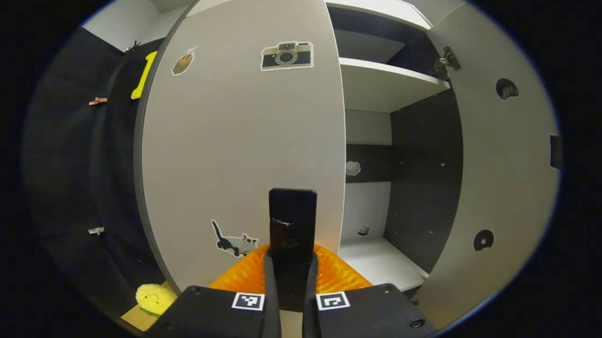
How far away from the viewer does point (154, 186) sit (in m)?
0.151

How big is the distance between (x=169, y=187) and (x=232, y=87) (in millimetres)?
133

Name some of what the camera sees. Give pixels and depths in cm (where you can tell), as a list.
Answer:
- cat sticker [233, 242]: 16.0 cm
- yellow plush toy [153, 299]
- shoe cabinet [378, 85]

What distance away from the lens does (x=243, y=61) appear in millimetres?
143

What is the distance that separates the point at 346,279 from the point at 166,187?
189 millimetres

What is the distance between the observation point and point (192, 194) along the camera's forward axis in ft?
0.506

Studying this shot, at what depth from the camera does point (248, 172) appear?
152mm

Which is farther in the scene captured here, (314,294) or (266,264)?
(266,264)

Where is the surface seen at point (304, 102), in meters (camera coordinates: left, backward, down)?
(-0.004, -0.147, -0.065)

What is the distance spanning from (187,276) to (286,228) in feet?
0.606

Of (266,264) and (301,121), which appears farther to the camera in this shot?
(301,121)

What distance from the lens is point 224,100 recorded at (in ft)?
0.481

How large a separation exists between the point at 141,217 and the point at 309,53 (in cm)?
29.0

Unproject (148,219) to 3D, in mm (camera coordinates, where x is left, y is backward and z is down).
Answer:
(183, -154, 73)

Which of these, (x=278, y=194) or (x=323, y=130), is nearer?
(x=278, y=194)

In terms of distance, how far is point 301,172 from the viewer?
0.150 m

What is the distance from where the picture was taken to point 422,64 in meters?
0.230

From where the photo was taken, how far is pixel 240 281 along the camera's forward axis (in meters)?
0.079
